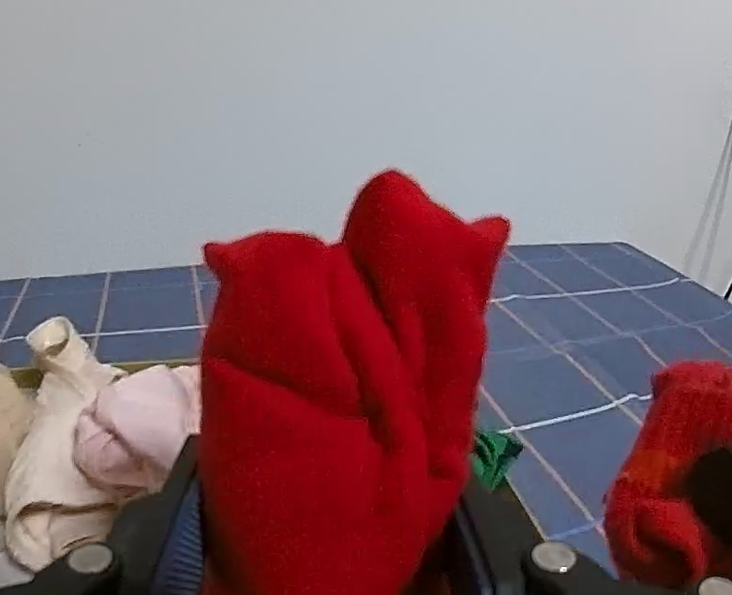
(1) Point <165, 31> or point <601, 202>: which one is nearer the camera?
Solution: point <165, 31>
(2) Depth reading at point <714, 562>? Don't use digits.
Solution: ten centimetres
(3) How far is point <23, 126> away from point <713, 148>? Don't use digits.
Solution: ninety-one centimetres
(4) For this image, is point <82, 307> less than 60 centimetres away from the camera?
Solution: yes
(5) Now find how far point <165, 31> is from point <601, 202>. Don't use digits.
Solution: fifty-seven centimetres
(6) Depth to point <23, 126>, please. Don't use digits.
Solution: forty-eight centimetres
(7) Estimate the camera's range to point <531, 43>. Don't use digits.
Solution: fifty-nine centimetres
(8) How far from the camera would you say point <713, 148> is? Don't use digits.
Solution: seventy-four centimetres
